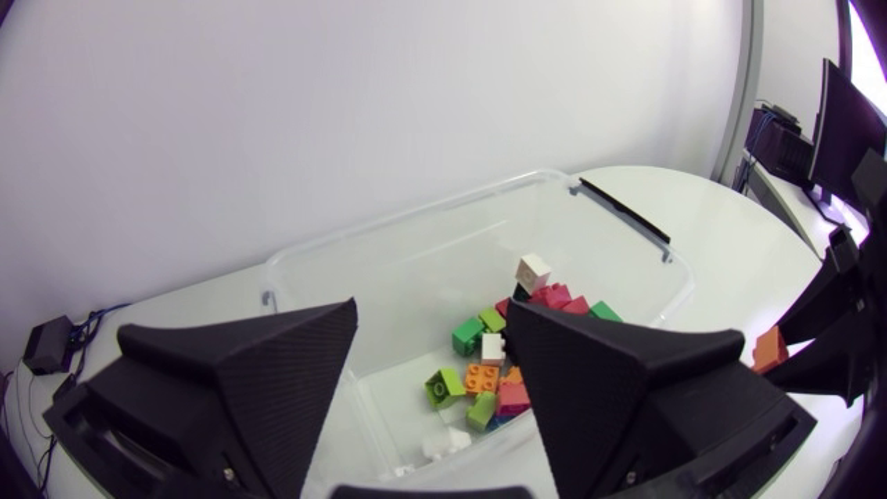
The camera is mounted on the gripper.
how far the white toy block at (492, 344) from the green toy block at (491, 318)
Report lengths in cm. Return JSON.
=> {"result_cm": 3.4}
